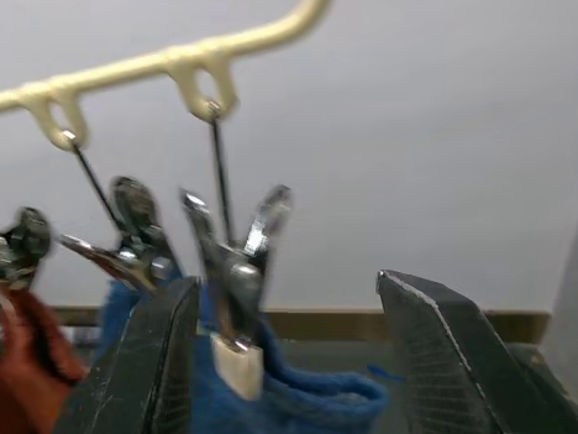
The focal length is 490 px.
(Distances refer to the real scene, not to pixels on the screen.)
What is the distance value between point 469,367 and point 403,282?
0.03m

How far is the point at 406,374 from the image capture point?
9.6 cm

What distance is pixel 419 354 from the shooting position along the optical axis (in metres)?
0.09

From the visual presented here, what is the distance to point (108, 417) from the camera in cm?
6.1

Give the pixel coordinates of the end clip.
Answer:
(237, 267)

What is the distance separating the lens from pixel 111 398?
0.06m

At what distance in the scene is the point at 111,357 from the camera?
7.1 cm

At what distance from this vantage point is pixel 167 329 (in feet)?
0.25

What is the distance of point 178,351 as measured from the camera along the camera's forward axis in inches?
3.01

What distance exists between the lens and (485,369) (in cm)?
6.8

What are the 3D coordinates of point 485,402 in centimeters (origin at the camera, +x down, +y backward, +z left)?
(2.4, -6.3, -2.5)

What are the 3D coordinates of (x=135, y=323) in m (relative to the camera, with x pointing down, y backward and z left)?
(0.018, -0.078, 0.026)
